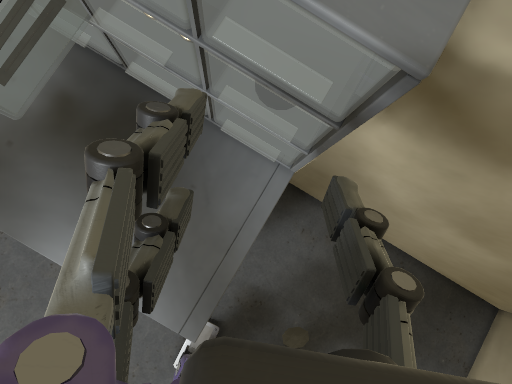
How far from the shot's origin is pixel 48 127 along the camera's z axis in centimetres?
42.2

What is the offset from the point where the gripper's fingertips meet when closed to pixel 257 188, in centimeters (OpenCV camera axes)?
(-0.1, -0.7, 28.4)

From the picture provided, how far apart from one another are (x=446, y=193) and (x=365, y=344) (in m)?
0.64

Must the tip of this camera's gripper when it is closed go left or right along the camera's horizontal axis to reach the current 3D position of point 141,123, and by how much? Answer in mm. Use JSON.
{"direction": "left", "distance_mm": 43}

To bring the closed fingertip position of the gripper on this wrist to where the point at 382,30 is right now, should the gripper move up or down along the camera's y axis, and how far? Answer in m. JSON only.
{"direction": "up", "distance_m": 0.074}

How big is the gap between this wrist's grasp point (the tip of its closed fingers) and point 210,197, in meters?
0.28

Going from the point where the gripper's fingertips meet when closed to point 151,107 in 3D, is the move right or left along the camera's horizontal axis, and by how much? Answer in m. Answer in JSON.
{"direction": "left", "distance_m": 0.040}

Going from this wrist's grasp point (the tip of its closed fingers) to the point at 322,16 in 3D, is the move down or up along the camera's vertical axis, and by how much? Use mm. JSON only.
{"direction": "up", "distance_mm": 82}

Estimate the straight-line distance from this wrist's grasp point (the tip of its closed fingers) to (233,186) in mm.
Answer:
284

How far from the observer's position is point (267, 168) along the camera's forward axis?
0.44 metres

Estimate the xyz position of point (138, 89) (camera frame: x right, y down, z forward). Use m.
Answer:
(-0.159, -0.138, 0.436)

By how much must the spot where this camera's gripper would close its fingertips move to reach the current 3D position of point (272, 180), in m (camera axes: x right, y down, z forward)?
(0.020, -0.018, 0.287)

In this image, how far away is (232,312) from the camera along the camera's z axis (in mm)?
1295

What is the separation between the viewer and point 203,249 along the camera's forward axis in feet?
1.40

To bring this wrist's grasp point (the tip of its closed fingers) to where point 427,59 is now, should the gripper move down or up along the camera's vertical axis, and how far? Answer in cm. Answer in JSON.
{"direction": "up", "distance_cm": 6.2}

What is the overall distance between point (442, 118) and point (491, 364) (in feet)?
4.42

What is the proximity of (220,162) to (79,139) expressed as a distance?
0.19 m

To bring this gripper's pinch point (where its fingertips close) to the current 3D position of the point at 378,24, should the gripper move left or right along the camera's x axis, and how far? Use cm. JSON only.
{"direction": "right", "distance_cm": 5.2}

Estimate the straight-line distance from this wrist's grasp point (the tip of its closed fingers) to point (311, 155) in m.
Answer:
0.19

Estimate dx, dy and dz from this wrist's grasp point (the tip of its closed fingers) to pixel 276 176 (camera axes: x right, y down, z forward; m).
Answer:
(0.025, -0.023, 0.288)
